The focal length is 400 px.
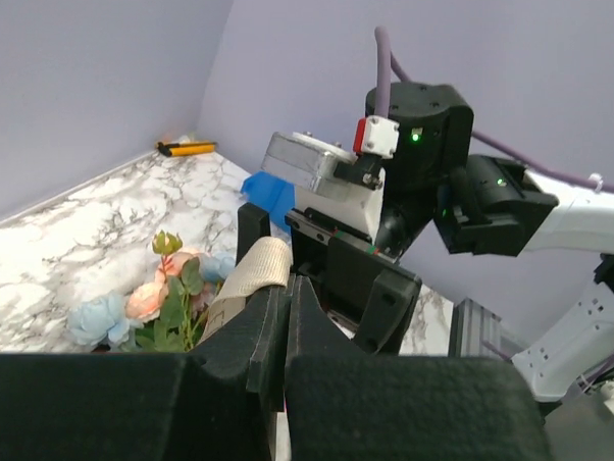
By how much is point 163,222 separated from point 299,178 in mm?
545

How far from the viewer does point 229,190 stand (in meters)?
0.841

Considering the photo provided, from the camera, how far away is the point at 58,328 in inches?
19.28

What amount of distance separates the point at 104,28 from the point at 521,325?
3.189 ft

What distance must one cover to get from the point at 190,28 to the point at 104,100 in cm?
21.3

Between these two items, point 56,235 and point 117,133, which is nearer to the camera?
point 56,235

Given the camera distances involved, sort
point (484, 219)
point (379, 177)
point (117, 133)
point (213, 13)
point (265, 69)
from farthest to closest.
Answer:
point (265, 69)
point (213, 13)
point (117, 133)
point (484, 219)
point (379, 177)

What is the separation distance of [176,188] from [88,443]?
788mm

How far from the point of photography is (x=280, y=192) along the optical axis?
0.771 metres

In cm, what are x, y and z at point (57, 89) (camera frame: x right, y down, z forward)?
(-33.8, -19.1, 53.7)

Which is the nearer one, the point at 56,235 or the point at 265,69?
the point at 56,235

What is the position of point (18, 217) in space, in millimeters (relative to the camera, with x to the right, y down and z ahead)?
(-424, -19, 581)

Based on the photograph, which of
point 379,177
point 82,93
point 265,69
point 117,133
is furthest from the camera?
point 265,69

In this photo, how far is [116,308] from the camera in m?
0.454

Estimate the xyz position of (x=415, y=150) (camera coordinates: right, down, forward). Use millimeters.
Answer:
(72, -53, 265)

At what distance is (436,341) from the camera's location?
2.531ft

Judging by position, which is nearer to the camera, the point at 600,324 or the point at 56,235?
the point at 600,324

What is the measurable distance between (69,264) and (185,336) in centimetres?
21.9

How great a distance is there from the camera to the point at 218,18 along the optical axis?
780 millimetres

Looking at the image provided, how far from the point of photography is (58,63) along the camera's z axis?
51.6 cm

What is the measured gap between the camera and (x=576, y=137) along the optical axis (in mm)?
678

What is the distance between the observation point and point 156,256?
0.635 meters

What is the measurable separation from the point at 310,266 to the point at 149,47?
557 mm
